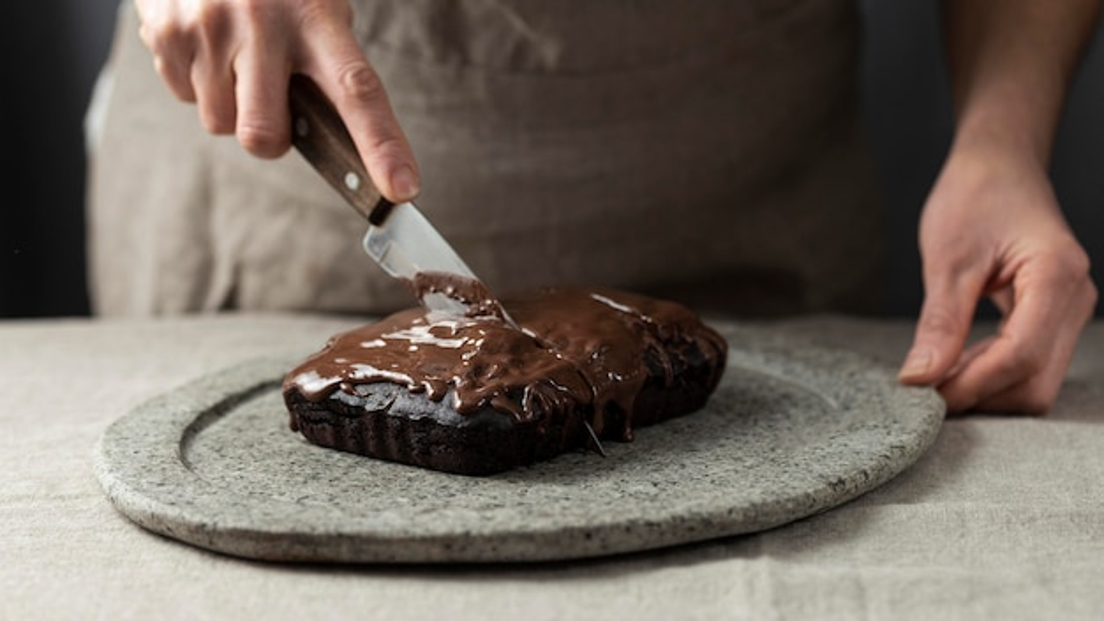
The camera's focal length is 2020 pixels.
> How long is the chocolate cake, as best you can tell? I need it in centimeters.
18 cm
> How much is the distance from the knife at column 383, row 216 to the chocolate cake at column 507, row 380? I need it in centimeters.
11 cm
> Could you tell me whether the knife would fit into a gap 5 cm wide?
yes
